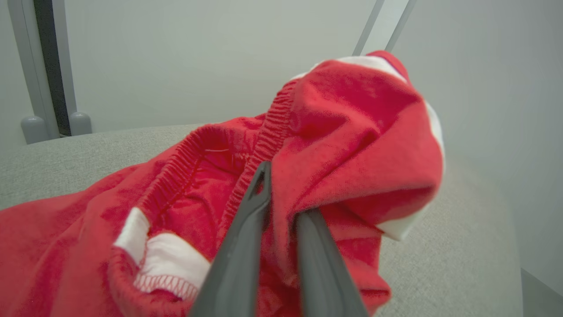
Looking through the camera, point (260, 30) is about 25.1 inches away.
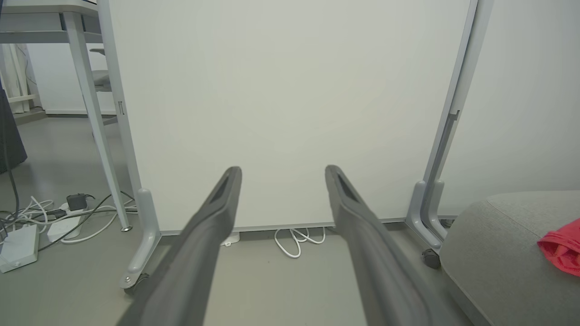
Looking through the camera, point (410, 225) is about 33.5 inches away.
